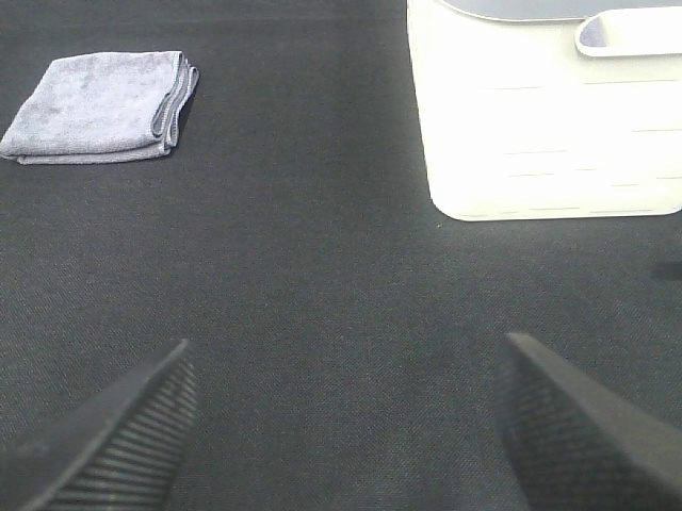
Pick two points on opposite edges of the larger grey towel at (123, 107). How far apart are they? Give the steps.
Real size ≈ 16.4 cm
Endpoints: (20, 109), (181, 106)
Size in pixels = sqrt((181 - 20)^2 + (109 - 106)^2) = 161 px
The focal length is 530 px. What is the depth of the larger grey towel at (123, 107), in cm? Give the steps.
Distance = focal length * real size / size in pixels = 530 * 16.4 / 161 = 54.0 cm
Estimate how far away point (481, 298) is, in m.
0.418
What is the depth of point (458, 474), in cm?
33.7
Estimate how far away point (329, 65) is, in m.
0.624
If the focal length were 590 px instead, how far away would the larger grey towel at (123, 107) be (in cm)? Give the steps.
Distance = focal length * real size / size in pixels = 590 * 16.4 / 161 = 60.1 cm
